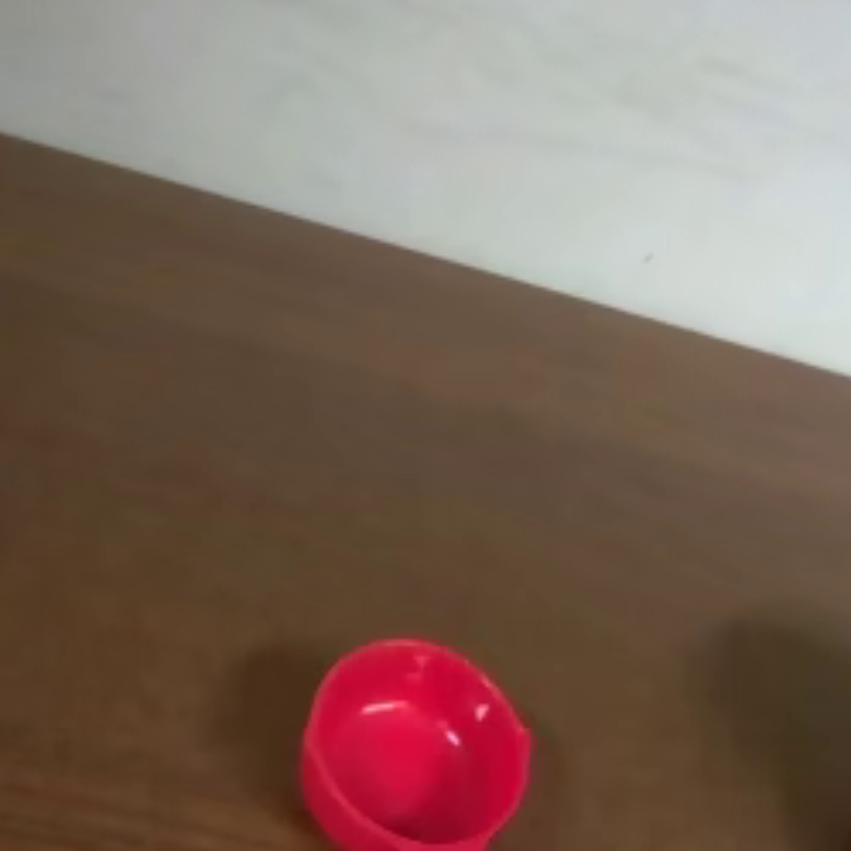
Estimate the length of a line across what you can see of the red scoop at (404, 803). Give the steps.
Physical size ≈ 5.3 cm
Edges: (304, 791), (508, 817)
Size in pixels = √((508 − 304)² + (817 − 791)²) = 206 px
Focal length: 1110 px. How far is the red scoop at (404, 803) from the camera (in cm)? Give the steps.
Depth = focal length × physical size / size in pixels = 1110 × 5.3 / 206 = 28.6 cm
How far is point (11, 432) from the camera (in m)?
0.394
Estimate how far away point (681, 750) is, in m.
0.349
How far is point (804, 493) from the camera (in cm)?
51.4
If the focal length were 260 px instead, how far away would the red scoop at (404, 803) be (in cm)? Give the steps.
Depth = focal length × physical size / size in pixels = 260 × 5.3 / 206 = 6.7 cm
